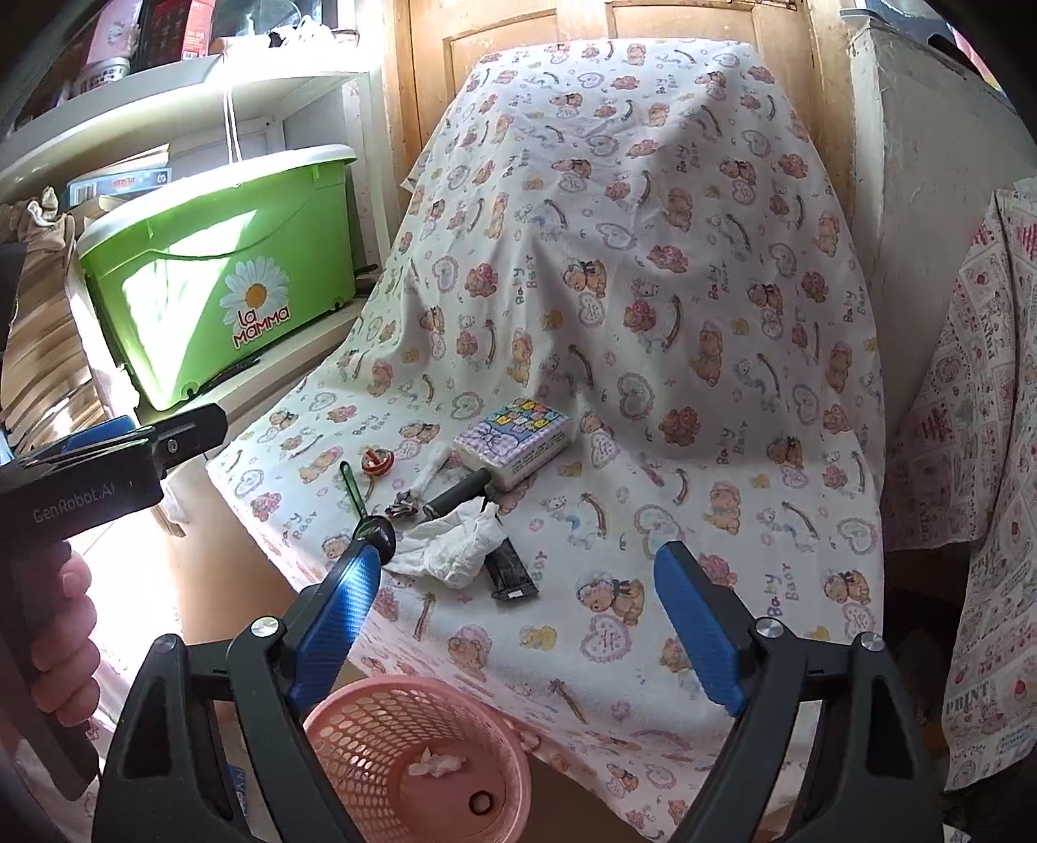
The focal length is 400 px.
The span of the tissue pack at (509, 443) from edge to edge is 0.075 meters.
